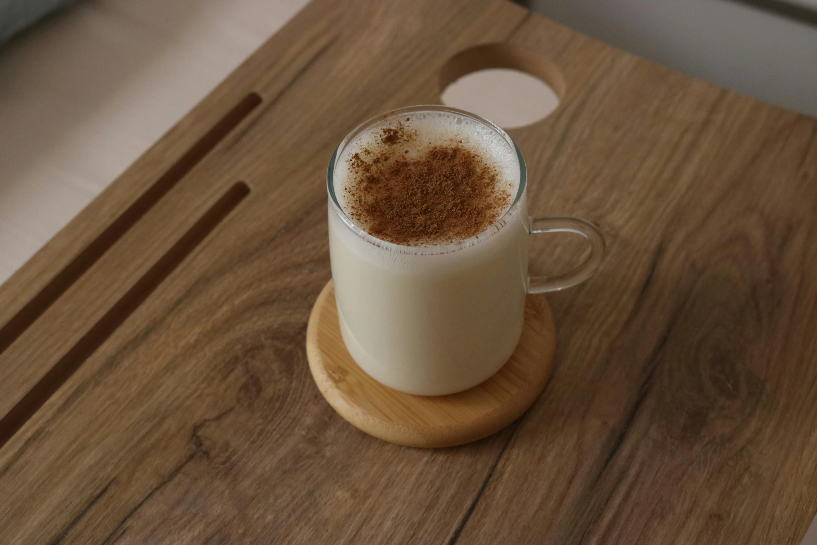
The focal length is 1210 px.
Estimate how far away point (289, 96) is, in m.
0.658
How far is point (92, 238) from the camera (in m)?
0.596
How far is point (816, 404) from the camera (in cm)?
53.7
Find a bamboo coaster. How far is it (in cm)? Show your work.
Pixel: (429, 410)
Edge pixels: (316, 383), (544, 386)
Size in the image = √((544 − 316)² + (386 − 383)²) = 228 px
True size ≈ 10.1 cm
Depth = focal length × true size ÷ size in the image = 1210 × 10.1 ÷ 228 = 53.6 cm
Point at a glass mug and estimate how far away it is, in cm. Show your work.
Pixel: (439, 289)
Edge pixels: (341, 323), (599, 233)
Size in the image = √((599 − 341)² + (323 − 233)²) = 273 px
True size ≈ 11.1 cm
Depth = focal length × true size ÷ size in the image = 1210 × 11.1 ÷ 273 = 49.2 cm
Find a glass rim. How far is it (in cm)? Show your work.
Pixel: (429, 248)
Edge pixels: (326, 182), (524, 190)
Size in the image = √((524 − 326)² + (190 − 182)²) = 198 px
True size ≈ 7.7 cm
Depth = focal length × true size ÷ size in the image = 1210 × 7.7 ÷ 198 = 47.1 cm
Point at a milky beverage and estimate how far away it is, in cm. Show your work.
Pixel: (429, 251)
Edge pixels: (424, 111), (434, 393)
Size in the image = √((434 − 424)² + (393 − 111)²) = 282 px
True size ≈ 11.4 cm
Depth = focal length × true size ÷ size in the image = 1210 × 11.4 ÷ 282 = 48.9 cm
